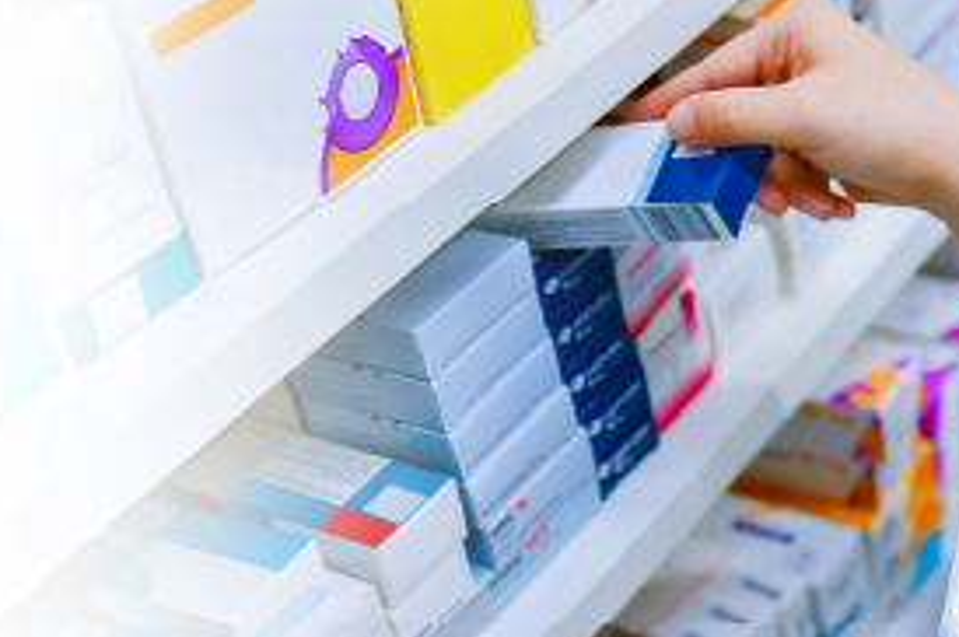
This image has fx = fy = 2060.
the spot at pixel (369, 243) to the medicine box at (330, 502) straight line ... 5.1 inches
lens-to-spot at pixel (701, 446) distance ... 37.3 inches
the medicine box at (330, 502) camera range ... 31.4 inches
the spot at pixel (369, 243) z-depth ... 28.0 inches
